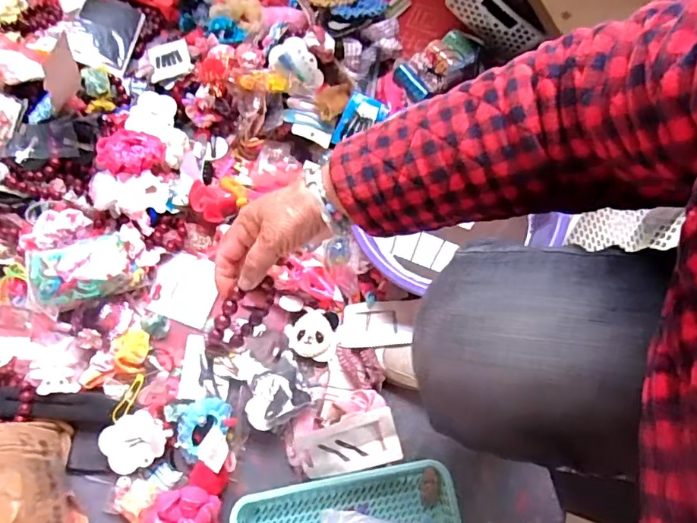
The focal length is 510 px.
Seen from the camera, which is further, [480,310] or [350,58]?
[350,58]

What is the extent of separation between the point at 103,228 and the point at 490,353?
0.662m

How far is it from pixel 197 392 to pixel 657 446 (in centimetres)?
57.7

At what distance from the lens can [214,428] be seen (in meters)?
0.656

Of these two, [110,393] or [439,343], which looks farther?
[110,393]

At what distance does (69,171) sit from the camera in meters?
0.772

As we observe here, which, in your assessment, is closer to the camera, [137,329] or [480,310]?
[480,310]

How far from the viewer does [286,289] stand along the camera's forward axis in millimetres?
727

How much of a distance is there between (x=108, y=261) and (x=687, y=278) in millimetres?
679

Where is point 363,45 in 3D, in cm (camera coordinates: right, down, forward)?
(2.4, -35.1, 83.4)

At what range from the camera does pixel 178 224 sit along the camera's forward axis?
76.8 centimetres

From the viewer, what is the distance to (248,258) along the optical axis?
43.2 centimetres

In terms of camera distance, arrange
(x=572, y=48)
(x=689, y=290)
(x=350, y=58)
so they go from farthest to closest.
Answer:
(x=350, y=58) → (x=572, y=48) → (x=689, y=290)

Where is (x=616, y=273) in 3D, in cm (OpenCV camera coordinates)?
(15.2, 0.7, 29.0)

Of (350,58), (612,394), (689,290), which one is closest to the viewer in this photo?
(689,290)

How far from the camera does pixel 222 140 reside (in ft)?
2.700

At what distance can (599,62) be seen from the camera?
302mm

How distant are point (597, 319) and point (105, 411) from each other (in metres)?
0.630

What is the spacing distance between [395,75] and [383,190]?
546 millimetres

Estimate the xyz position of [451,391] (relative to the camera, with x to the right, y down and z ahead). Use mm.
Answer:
(61, 77, 303)

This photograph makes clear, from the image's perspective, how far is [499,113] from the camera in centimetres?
35.0

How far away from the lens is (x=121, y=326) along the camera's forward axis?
70.9 cm

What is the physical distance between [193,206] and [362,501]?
467 millimetres
